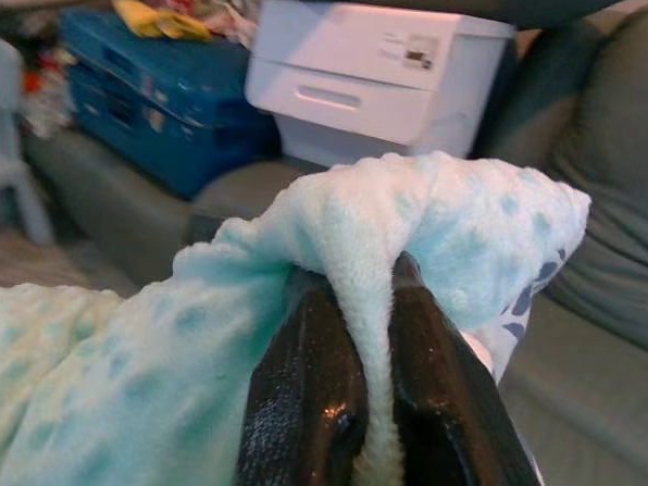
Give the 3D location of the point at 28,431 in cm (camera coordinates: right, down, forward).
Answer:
(-6.9, 4.4, 10.4)

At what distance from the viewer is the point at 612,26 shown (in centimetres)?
92.0

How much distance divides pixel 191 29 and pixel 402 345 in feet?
3.744

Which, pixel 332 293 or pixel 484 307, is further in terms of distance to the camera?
pixel 484 307

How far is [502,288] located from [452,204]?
0.033 metres

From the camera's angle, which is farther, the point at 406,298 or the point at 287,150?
the point at 287,150

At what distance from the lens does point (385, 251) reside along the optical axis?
7.5 cm

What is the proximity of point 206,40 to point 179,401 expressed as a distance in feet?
3.742

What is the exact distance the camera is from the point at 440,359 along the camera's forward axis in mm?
62

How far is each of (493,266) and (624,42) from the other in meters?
1.009

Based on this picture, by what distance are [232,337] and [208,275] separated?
20 millimetres

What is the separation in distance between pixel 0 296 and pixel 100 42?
1.058 meters

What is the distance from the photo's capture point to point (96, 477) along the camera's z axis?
0.088 meters

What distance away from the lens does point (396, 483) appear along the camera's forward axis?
61mm

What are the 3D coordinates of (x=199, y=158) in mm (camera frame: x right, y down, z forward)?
(-255, -174, 905)

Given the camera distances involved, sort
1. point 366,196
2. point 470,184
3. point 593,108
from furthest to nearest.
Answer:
1. point 593,108
2. point 470,184
3. point 366,196

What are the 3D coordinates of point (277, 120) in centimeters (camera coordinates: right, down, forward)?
(-9.7, -25.8, 93.0)

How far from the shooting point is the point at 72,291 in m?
0.172

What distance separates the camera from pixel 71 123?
128.2 centimetres

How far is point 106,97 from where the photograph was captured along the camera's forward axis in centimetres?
108.3

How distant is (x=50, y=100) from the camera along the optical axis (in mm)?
1305

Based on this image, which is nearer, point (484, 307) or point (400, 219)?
point (400, 219)

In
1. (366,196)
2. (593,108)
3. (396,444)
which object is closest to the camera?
(396,444)
